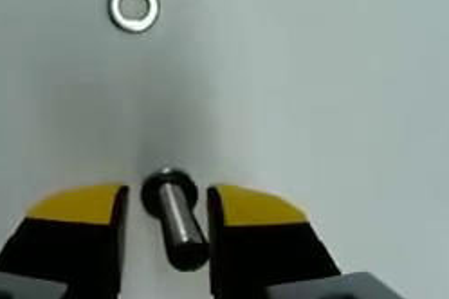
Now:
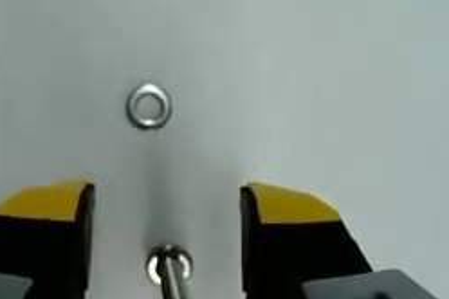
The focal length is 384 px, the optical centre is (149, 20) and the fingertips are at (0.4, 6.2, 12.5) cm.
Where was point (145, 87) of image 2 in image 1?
out of view
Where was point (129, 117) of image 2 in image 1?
[113, 20]
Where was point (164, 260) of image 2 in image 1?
[162, 186]
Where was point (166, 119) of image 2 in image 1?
[153, 20]
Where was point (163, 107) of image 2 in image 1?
[149, 5]
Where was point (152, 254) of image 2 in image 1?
[148, 183]
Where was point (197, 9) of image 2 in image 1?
out of view
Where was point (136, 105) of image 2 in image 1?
[119, 6]
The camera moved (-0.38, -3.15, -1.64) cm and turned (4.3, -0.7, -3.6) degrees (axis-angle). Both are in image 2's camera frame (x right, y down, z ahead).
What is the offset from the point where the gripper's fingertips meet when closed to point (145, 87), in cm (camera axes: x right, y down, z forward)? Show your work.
In image 1: out of view, so can't triangulate
Depth ≈ 16.3 cm
Right of the camera = (x - centre x) * depth / focal length = (145 - 149) * 16.3 / 384 = -0.2 cm
Down from the camera = (y - centre y) * depth / focal length = (87 - 20) * 16.3 / 384 = 2.8 cm
From the fingertips = (right, down, depth) - fingertips = (-0.2, 2.8, 16.3) - (0.4, 6.2, 12.5) = (-0.6, -3.4, 3.8) cm
Would closing now pinch that exact spot? no
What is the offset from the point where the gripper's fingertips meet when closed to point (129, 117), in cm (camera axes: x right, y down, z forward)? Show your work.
In image 1: (113, 20)
Lens distortion: small
Corrected for the turn = (113, 20) rotated by (-4.3, 0.7, 3.6) degrees = (117, 47)
Parallax in y = 47 - 117 = -70 px
Pixels from centre = 47 - 20 = 27 px
Depth = (focal length * move down - pixels from centre * move ahead) / parallax = (384 * (-3.15) - 27 * (-1.64)) / (-70) = (-1209.6 - (-44.28)) / (-70) = -1165.32 / (-70) = 16.6 cm
Right of the camera = (x - centre x) * depth / focal length = (129 - 149) * 16.6 / 384 = -0.9 cm
Down from the camera = (y - centre y) * depth / focal length = (117 - 20) * 16.6 / 384 = 4.2 cm
From the fingertips = (right, down, depth) - fingertips = (-0.9, 4.2, 16.6) - (0.4, 6.2, 12.5) = (-1.3, -2.0, 4.1) cm
Would closing now pinch that exact spot? no
